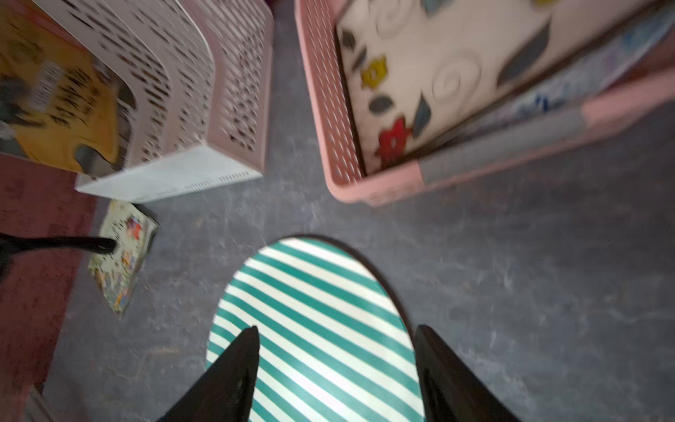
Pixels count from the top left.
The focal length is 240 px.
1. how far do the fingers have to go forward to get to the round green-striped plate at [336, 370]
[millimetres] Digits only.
74
